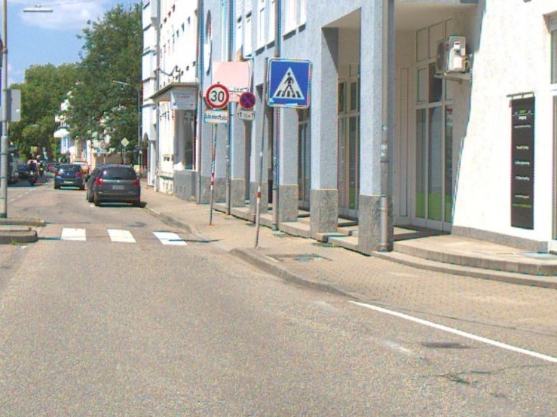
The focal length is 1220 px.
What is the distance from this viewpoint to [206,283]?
1643 cm

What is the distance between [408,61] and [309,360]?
1502cm

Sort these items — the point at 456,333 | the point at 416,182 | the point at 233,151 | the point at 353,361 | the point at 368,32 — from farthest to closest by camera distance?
the point at 233,151 > the point at 416,182 > the point at 368,32 > the point at 456,333 > the point at 353,361

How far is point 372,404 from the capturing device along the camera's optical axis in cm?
800

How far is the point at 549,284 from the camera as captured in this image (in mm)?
15093

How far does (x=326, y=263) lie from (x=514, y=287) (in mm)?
3900

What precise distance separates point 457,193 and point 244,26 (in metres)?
13.9

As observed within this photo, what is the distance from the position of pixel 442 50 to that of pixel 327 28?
11.5ft

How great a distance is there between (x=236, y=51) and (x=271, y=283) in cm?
1954

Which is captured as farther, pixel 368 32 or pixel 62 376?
pixel 368 32

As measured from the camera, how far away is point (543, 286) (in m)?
15.2

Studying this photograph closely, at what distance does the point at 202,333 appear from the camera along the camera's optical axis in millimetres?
11326

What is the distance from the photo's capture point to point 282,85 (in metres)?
21.6

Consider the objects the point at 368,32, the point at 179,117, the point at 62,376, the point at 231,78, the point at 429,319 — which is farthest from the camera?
the point at 179,117

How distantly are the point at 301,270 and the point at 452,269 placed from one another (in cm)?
210

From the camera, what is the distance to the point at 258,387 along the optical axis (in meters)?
8.66

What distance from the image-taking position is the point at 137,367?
9.27 metres

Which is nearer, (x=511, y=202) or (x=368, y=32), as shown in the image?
(x=511, y=202)

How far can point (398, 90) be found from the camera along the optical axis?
24244 millimetres

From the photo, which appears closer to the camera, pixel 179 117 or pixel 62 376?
pixel 62 376

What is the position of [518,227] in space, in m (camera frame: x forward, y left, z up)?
(18.44, -3.54, -0.26)

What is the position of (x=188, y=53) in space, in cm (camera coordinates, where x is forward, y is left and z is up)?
(4778, 358, 586)

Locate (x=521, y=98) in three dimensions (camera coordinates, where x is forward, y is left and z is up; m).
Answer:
(18.29, -3.56, 1.56)
